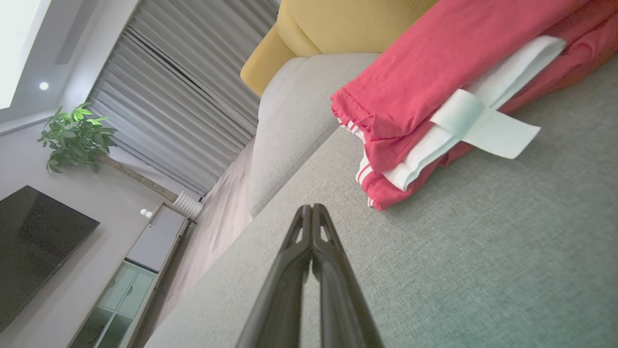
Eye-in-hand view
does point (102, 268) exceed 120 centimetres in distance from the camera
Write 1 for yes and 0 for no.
1
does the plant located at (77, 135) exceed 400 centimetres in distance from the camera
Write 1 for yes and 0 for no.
0
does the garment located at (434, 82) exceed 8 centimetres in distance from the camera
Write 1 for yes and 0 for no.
1
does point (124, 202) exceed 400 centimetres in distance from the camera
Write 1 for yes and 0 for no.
0
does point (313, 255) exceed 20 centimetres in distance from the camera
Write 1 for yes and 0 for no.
0
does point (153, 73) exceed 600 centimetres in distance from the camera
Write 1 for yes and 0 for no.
0
